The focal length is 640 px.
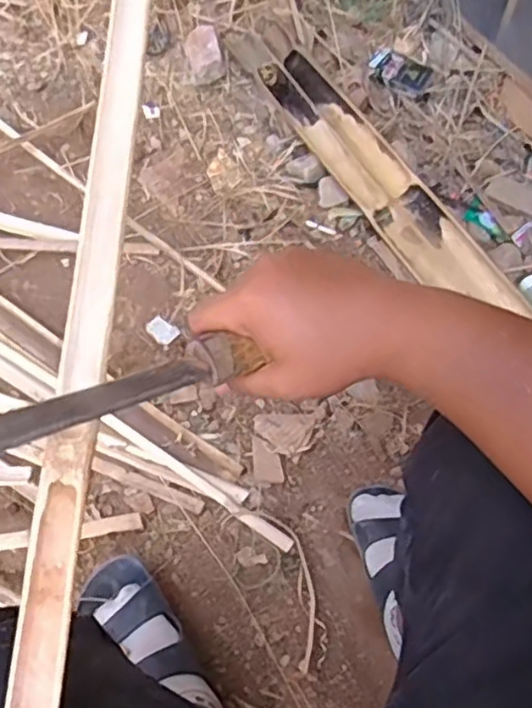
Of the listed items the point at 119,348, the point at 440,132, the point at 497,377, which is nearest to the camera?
the point at 497,377

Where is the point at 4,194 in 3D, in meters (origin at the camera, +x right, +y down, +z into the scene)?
(-0.438, -0.266, 1.141)

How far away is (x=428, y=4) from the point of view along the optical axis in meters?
1.197

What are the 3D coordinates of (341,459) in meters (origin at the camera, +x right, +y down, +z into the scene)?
(0.107, 0.148, 0.868)

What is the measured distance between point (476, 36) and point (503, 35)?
0.069 meters

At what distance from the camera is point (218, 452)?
0.859 meters

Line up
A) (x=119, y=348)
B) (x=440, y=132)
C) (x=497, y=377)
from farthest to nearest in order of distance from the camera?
(x=440, y=132) → (x=119, y=348) → (x=497, y=377)

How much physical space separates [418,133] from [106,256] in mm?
858

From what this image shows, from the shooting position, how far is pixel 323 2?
4.098ft

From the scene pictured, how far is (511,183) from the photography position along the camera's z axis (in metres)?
1.026

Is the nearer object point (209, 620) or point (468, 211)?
point (209, 620)

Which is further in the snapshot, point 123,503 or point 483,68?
point 483,68

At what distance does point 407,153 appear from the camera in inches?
42.29

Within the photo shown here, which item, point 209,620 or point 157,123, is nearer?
point 209,620

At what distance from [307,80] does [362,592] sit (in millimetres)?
852

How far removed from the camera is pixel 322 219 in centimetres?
106.4

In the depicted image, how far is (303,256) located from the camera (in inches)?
14.75

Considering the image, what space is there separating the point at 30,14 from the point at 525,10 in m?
0.896

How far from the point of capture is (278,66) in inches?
45.54

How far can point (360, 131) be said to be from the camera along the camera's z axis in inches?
42.23

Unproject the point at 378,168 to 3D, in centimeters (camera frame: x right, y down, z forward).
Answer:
(18.3, -29.2, 103.6)

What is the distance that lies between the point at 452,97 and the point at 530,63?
135mm

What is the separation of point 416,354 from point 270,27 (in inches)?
41.64
